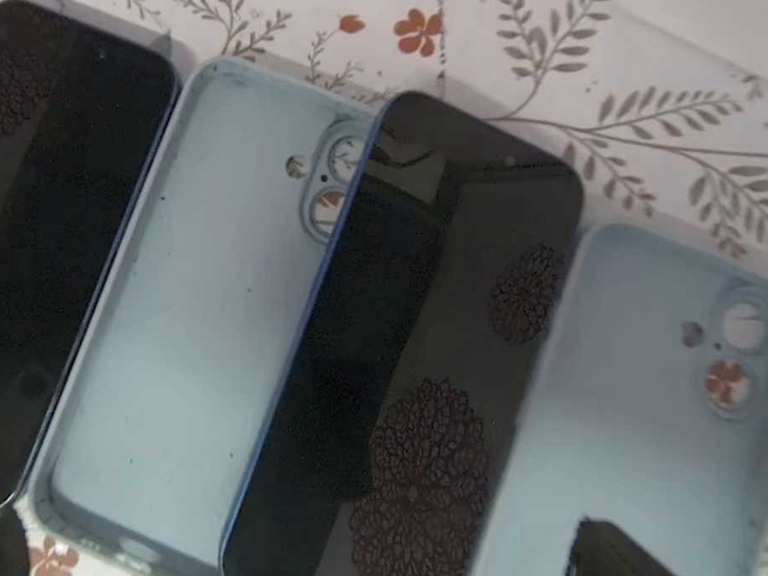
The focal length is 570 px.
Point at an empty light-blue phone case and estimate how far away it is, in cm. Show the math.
Location: (637, 468)
Opposite edges: (506, 466), (759, 553)
Apparent size = √((759 - 506)² + (553 - 466)²) = 268 px
Actual size ≈ 7.9 cm
Distance = focal length · actual size / apparent size = 570 · 7.9 / 268 = 16.8 cm
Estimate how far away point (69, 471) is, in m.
0.18
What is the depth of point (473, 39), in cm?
19.8
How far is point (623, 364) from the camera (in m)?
0.18
